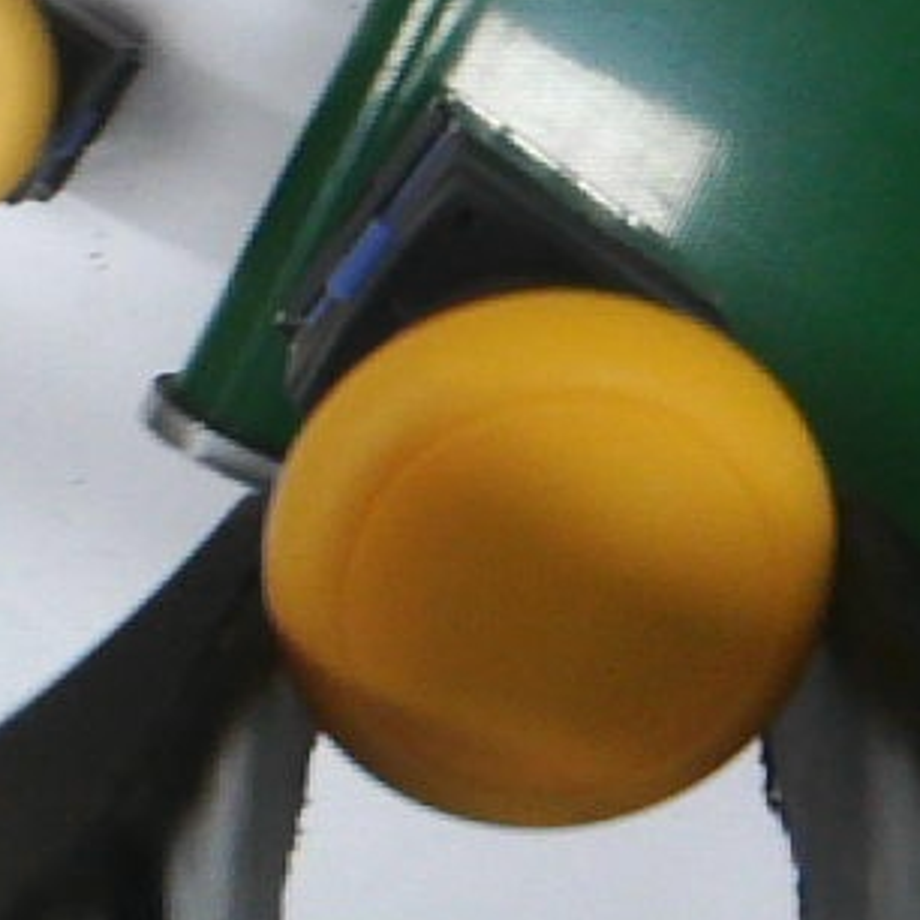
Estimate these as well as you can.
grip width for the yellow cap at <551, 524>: 3.8 centimeters
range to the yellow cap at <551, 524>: 9.7 centimeters
